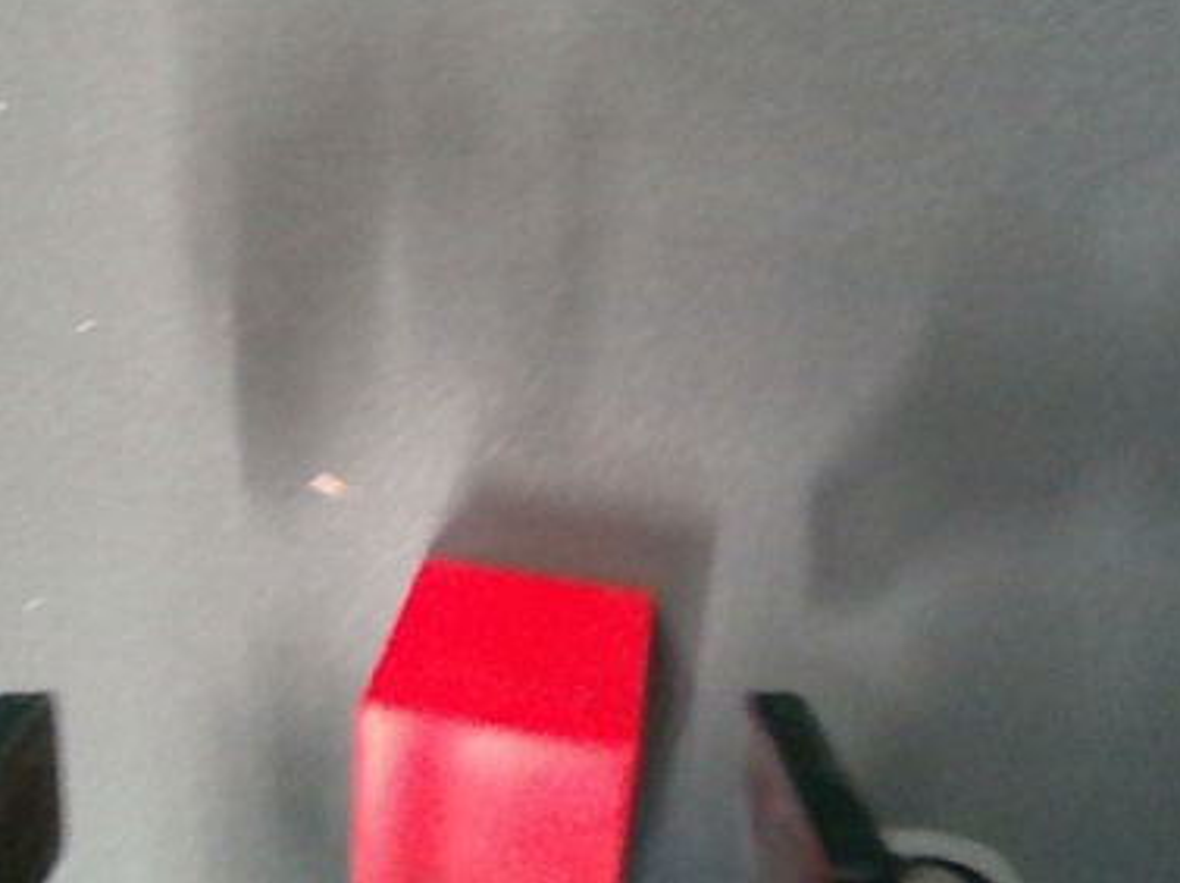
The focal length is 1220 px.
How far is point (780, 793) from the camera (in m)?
0.130
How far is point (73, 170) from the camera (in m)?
0.176
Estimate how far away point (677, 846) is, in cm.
18.8
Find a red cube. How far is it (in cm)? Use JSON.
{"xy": [499, 715], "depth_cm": 14.2}
